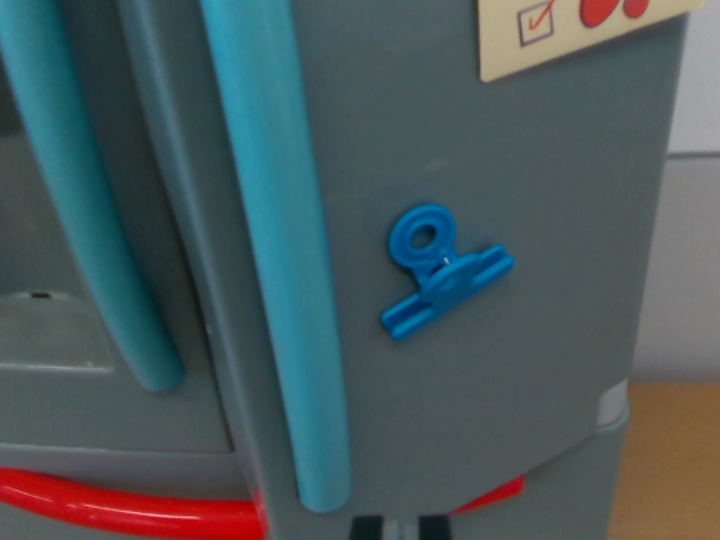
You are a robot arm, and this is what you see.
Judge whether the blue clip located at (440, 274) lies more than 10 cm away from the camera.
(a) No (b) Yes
(b)
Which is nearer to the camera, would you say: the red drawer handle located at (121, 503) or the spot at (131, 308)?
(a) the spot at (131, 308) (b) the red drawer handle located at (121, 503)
(a)
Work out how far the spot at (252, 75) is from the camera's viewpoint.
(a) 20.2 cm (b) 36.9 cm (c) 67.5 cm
(a)
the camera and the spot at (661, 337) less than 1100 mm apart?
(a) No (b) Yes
(b)
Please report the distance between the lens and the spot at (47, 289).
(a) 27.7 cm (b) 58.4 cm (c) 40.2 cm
(c)
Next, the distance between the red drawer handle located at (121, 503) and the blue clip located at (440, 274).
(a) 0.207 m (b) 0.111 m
(a)
